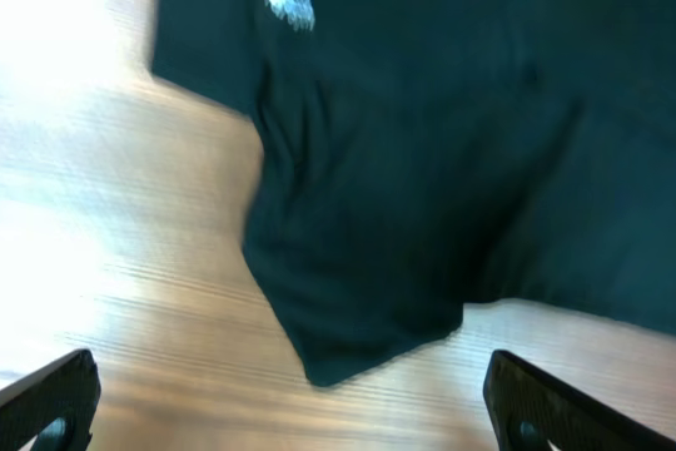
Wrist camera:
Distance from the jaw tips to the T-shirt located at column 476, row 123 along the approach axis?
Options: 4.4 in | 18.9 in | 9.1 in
9.1 in
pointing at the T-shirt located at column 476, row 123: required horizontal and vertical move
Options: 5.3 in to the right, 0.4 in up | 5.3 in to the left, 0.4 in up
5.3 in to the right, 0.4 in up
